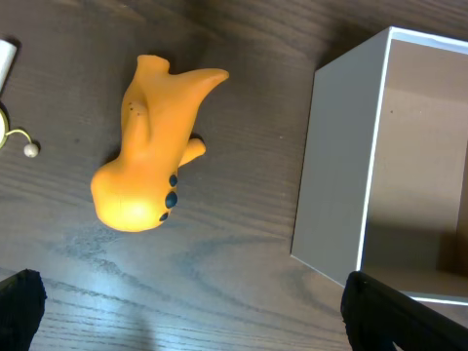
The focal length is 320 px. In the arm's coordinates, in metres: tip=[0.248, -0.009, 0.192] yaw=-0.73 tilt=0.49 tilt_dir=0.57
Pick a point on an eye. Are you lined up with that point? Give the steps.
Eye: pixel (172, 198)
Spot straight below the gripper: (159, 222)
Offset right in the image: about 0.010 m
Offset up in the image: about 0.019 m
Image right, in the arm's axes = (cos(yaw), sin(yaw)) = (cos(-0.73), sin(-0.73)) = (0.745, -0.667)
Image up, in the arm's axes = (-sin(yaw), cos(yaw)) = (0.667, 0.745)
Move = offset right * image right + offset up * image up = 0.010 * (0.745, -0.667) + 0.019 * (0.667, 0.745) = (0.020, 0.007) m
Goal = tip + move = (0.248, -0.009) + (0.020, 0.007) = (0.268, -0.002) m
Length of the move = sqrt(0.020^2 + 0.007^2) = 0.021 m
Lined up (within 0.02 m)? 0.021 >= 0.02, so no
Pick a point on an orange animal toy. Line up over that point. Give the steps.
Orange animal toy: pixel (135, 180)
Spot straight below the gripper: (159, 222)
Offset right in the image: about -0.019 m
Offset up in the image: about 0.033 m
Image right, in the arm's axes = (cos(yaw), sin(yaw)) = (cos(-0.73), sin(-0.73)) = (0.745, -0.667)
Image up, in the arm's axes = (-sin(yaw), cos(yaw)) = (0.667, 0.745)
Move = offset right * image right + offset up * image up = -0.019 * (0.745, -0.667) + 0.033 * (0.667, 0.745) = (0.008, 0.037) m
Goal = tip + move = (0.248, -0.009) + (0.008, 0.037) = (0.256, 0.028) m
Length of the move = sqrt(0.008^2 + 0.037^2) = 0.038 m
Lined up already (within 0.02 m)? 0.038 >= 0.02, so no
